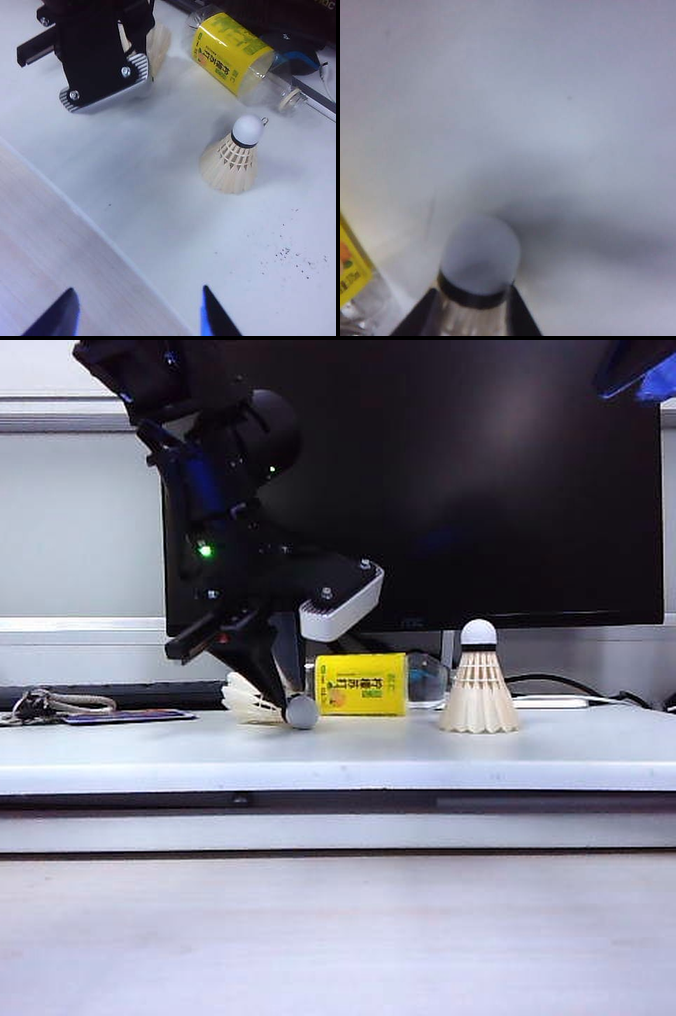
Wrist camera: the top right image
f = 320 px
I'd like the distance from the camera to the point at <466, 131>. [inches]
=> 4.2 in, roughly.
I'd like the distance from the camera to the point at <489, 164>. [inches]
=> 4.2 in, roughly.
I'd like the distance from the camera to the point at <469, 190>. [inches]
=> 4.6 in, roughly.
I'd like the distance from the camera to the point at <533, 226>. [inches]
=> 4.3 in, roughly.
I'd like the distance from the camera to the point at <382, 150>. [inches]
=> 5.2 in, roughly.
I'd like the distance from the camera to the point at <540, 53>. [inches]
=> 3.3 in, roughly.
